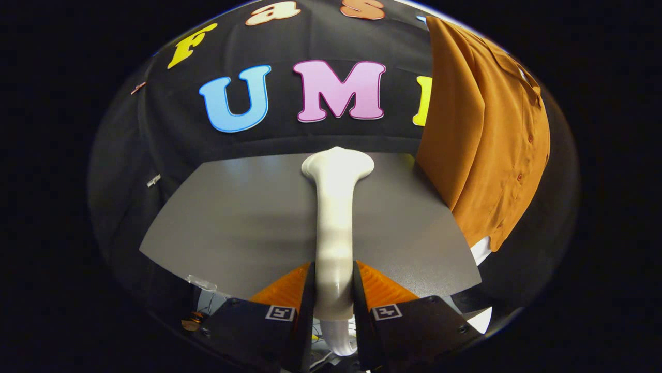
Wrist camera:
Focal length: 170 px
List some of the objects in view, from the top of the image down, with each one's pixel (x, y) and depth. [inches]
pink letter M: [318, 79]; 19.7 in
blue letter U: [214, 93]; 17.1 in
yellow letter: [419, 119]; 26.1 in

